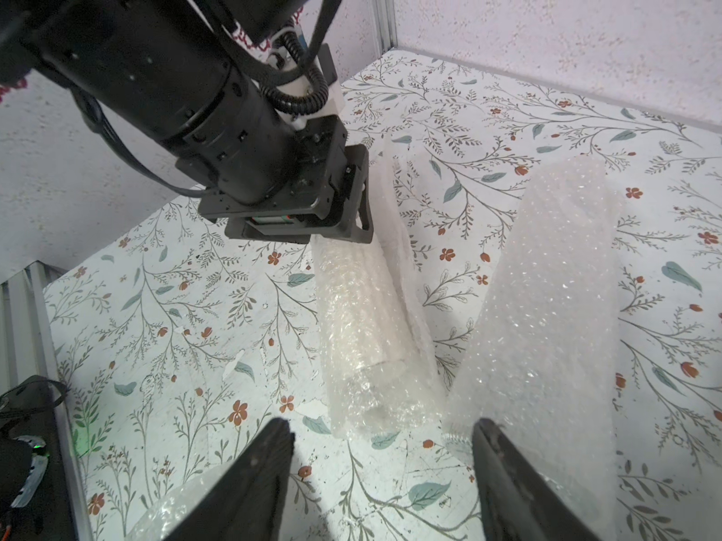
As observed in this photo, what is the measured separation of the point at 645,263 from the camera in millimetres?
269

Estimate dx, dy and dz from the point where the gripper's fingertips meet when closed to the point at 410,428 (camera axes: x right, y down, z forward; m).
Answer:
(0.034, 0.071, 0.150)

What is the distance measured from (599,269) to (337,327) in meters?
0.192

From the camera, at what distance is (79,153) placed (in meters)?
0.460

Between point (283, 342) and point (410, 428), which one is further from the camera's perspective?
point (283, 342)

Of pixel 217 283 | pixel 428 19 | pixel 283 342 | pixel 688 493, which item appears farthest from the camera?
pixel 428 19

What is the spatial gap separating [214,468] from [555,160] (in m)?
0.475

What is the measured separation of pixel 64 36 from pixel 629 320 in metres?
0.385

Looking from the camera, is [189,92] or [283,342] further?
[283,342]

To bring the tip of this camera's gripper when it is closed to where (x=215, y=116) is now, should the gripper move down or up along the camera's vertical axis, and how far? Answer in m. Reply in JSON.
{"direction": "up", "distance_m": 0.116}

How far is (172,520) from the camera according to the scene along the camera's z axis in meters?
0.250

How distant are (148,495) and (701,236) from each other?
54.8 centimetres

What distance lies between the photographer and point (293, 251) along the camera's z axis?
380 millimetres

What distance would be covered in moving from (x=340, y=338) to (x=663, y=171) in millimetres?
398

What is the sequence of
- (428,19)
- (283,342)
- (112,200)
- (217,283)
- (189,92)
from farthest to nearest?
(428,19) > (112,200) > (217,283) > (283,342) > (189,92)

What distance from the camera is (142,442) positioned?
0.972ft

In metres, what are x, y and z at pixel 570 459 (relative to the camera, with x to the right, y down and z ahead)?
(0.107, 0.090, 0.148)

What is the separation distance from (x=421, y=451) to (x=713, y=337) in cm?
25.1

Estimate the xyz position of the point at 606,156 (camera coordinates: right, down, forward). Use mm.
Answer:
(300, -129, 346)

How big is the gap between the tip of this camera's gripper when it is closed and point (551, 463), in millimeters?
111

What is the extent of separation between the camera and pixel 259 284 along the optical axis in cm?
36.6

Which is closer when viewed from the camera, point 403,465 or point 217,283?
point 403,465

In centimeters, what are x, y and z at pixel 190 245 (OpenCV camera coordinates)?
(-23.1, -3.1, 42.9)

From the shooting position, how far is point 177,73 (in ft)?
0.434

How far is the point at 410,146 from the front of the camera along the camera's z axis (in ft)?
1.433

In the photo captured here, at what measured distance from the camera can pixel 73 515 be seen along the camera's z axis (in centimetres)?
27.4

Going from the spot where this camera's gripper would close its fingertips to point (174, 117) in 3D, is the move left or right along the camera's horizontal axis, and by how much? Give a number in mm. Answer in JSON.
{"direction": "left", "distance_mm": 91}
